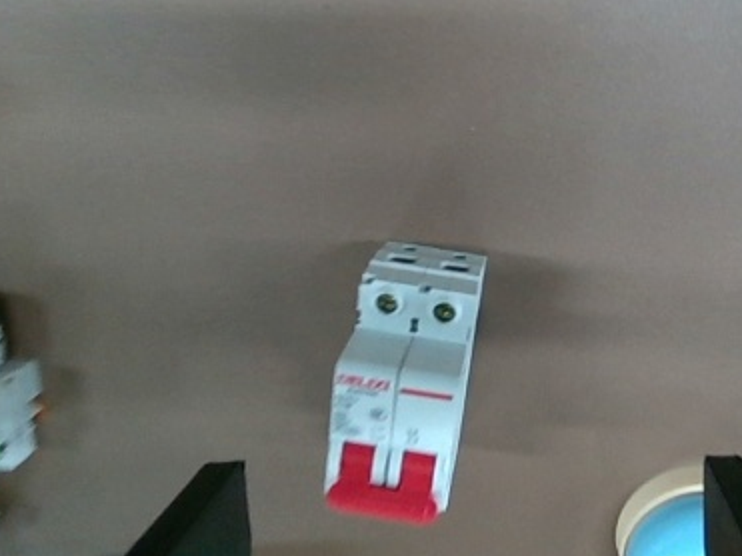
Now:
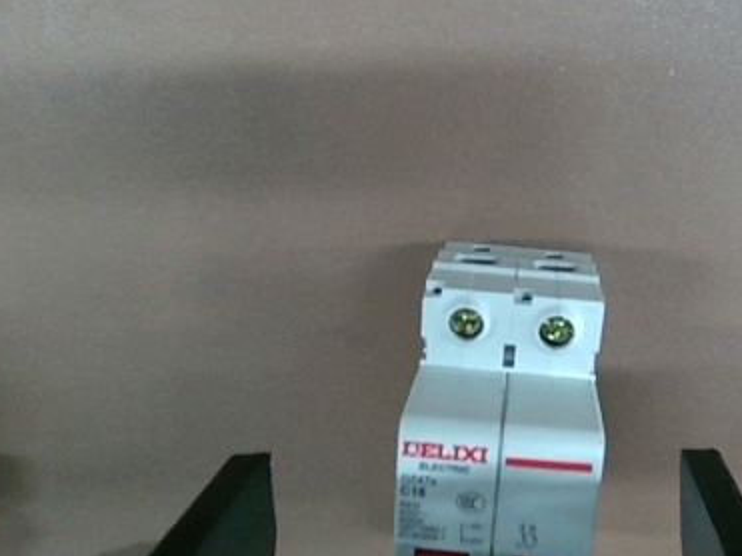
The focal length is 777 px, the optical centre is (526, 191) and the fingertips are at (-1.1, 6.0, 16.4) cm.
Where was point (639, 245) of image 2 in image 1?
[521, 251]
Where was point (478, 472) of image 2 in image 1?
[383, 396]
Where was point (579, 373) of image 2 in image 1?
[457, 339]
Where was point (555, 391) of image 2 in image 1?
[439, 349]
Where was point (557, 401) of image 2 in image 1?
[439, 356]
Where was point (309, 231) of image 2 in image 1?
[290, 227]
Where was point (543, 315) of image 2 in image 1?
[436, 301]
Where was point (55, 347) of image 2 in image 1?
[108, 295]
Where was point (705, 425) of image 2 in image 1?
[562, 379]
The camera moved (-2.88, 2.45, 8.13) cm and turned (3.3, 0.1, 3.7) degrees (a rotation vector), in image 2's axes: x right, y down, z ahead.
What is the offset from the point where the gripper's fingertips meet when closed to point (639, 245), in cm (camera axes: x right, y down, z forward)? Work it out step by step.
Match in image 1: (521, 251)
Lens distortion: small
Without the rotation = (521, 251) rotated by (-3.3, -0.1, -3.7) degrees = (525, 296)
Parallax in x = 525 − 639 = -114 px
Pixels from centre = 525 − 526 = -1 px
Depth = (focal length × move right − pixels from centre × move ahead) ÷ parallax = (777 × (-2.88) − (-1) × 8.13) ÷ (-114) = (-2237.76 − (-8.13)) ÷ (-114) = -2229.63 ÷ (-114) = 19.6 cm
Right of the camera = (x − centre x) × depth ÷ focal length = (639 − 526) × 19.6 ÷ 777 = 2.9 cm
Down from the camera = (y − centre y) × depth ÷ focal length = (245 − 191) × 19.6 ÷ 777 = 1.4 cm
From the fingertips = (right, down, depth) − fingertips = (2.9, 1.4, 19.6) − (-1.1, 6.0, 16.4) = (4.0, -4.6, 3.2) cm
Between the fingers? no
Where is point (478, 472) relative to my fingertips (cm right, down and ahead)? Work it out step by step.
Match in image 1: (383, 396)
Lens distortion: small
Without the rotation = (383, 396) rotated by (-3.3, -0.1, -3.7) degrees = (394, 454)
Parallax in x = 394 − 478 = -84 px
Pixels from centre = 394 − 526 = -132 px
Depth = (focal length × move right − pixels from centre × move ahead) ÷ parallax = (777 × (-2.88) − (-132) × 8.13) ÷ (-84) = (-2237.76 − (-1073.16)) ÷ (-84) = -1164.6 ÷ (-84) = 13.9 cm
Right of the camera = (x − centre x) × depth ÷ focal length = (478 − 526) × 13.9 ÷ 777 = -0.9 cm
Down from the camera = (y − centre y) × depth ÷ focal length = (472 − 191) × 13.9 ÷ 777 = 5.0 cm
From the fingertips = (right, down, depth) − fingertips = (-0.9, 5.0, 13.9) − (-1.1, 6.0, 16.4) = (0.2, -1.0, -2.5) cm
Between the fingers? maybe
